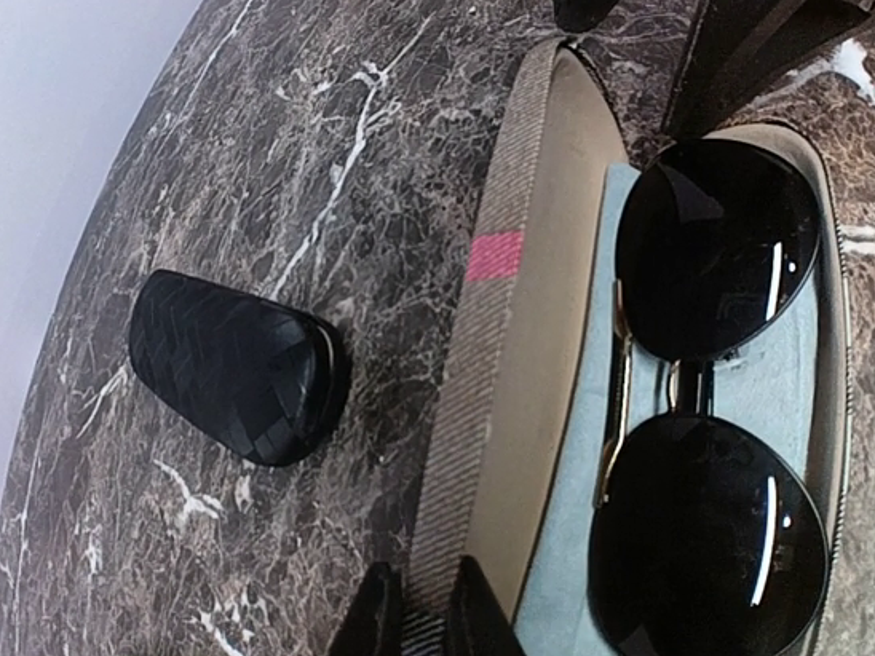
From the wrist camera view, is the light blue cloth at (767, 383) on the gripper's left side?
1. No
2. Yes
1
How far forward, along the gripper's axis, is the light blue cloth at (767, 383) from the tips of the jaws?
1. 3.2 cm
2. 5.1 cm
1
